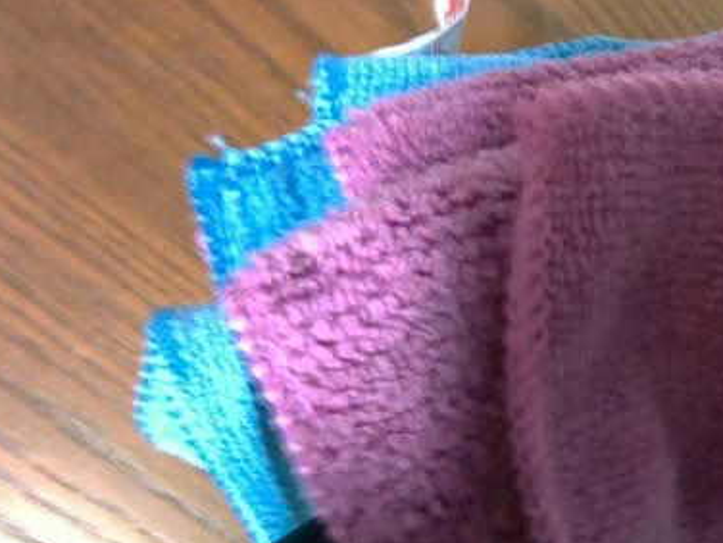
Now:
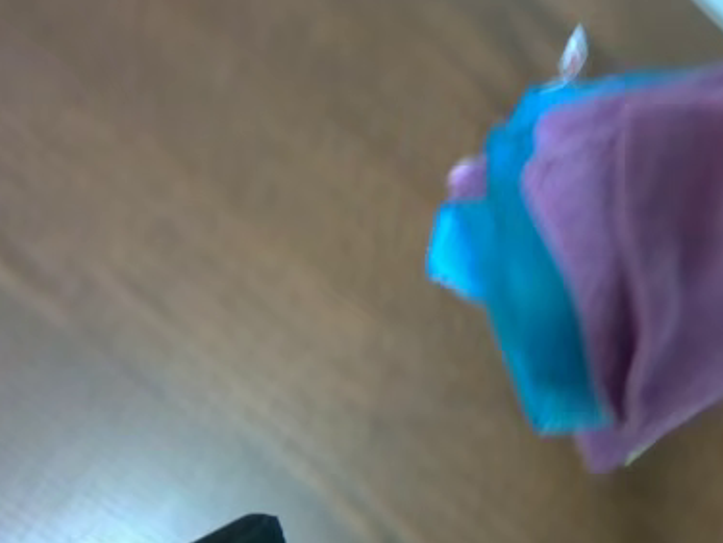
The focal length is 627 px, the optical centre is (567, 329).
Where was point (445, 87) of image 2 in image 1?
[256, 50]
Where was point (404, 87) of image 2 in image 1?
[176, 47]
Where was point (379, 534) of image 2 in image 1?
out of view
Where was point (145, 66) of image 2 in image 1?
out of view
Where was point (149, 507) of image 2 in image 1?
out of view
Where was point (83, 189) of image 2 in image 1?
out of view
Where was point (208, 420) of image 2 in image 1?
out of view
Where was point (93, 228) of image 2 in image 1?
out of view
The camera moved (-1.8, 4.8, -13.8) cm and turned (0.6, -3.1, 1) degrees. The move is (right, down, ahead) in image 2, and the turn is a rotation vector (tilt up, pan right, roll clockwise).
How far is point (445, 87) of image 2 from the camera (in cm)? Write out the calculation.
In image 1: (256, 50)
Lens distortion: small
Without the rotation = (256, 50) rotated by (-0.6, 3.1, -1) degrees = (294, 70)
Parallax in x = 294 - 445 = -151 px
Pixels from centre = 294 - 567 = -273 px
Depth = (focal length · move right - pixels from centre · move ahead) / parallax = (627 · (-1.8) - (-273) · (-13.8)) / (-151) = (-1128.6 - 3767.4) / (-151) = -4896 / (-151) = 32.4 cm
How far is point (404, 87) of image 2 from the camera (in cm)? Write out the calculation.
In image 1: (176, 47)
Lens distortion: small
Without the rotation = (176, 47) rotated by (-0.6, 3.1, -1) degrees = (219, 70)
Parallax in x = 219 - 404 = -185 px
Pixels from centre = 219 - 567 = -348 px
Depth = (focal length · move right - pixels from centre · move ahead) / parallax = (627 · (-1.8) - (-348) · (-13.8)) / (-185) = (-1128.6 - 4802.4) / (-185) = -5931 / (-185) = 32.1 cm
